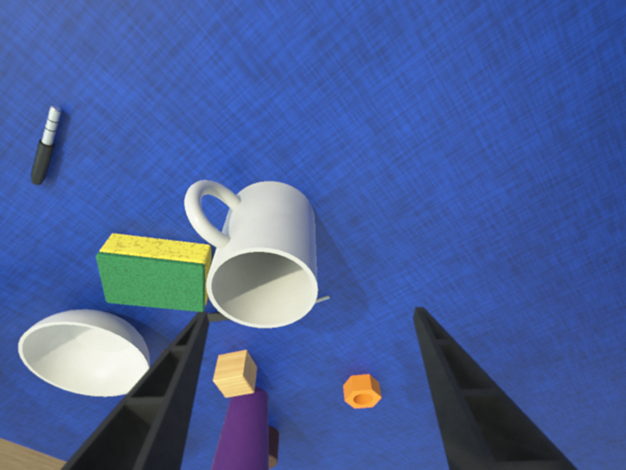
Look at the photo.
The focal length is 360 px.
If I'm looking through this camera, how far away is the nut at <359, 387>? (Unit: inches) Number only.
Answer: 17.0
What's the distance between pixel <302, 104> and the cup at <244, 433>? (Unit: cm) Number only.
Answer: 35.0
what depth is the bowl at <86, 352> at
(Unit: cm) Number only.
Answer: 39.9
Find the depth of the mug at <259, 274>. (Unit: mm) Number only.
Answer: 302
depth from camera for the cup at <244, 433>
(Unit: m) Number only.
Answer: 0.402
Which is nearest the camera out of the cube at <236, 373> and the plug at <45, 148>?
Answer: plug
